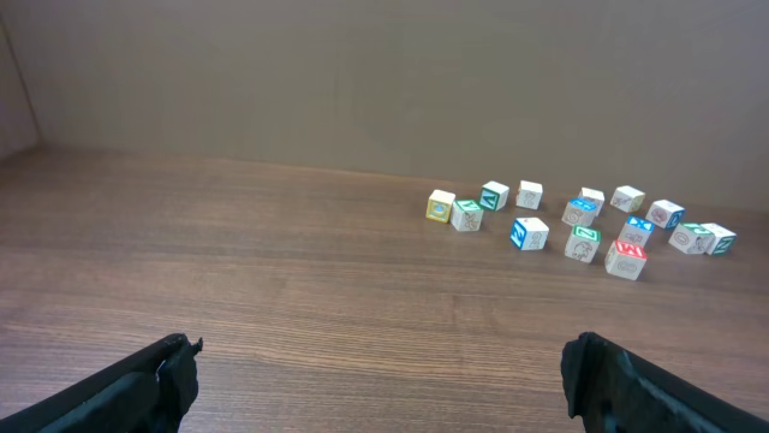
The small wooden cube at (x=530, y=230) is located 40.3 centimeters from the end effector's fingertips.
The side-to-side move that centers the gripper on the pale wooden cube at (x=623, y=262) is 26.6 centimeters to the right.
The forward offset of the pale wooden cube at (x=623, y=262) from the gripper's fingertips along the gripper's axis is 29.7 centimeters.
